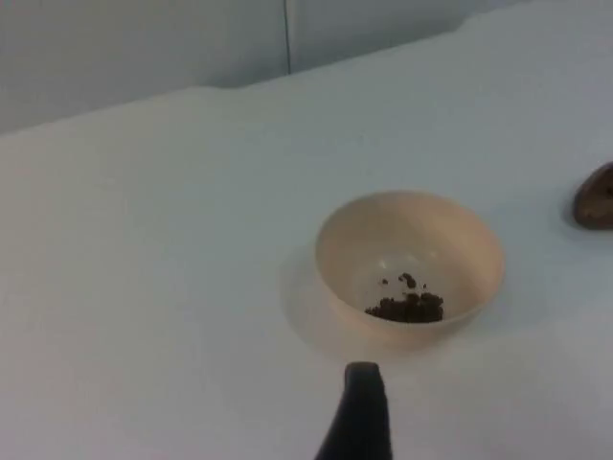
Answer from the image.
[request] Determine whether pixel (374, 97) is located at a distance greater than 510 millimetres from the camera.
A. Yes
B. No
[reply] A. Yes
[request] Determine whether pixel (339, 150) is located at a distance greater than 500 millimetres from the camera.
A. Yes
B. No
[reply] A. Yes
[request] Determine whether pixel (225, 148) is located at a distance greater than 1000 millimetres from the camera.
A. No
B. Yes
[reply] A. No
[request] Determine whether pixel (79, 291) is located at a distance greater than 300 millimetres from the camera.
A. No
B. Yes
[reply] B. Yes
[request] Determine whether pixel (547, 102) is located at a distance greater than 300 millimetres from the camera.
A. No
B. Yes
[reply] B. Yes
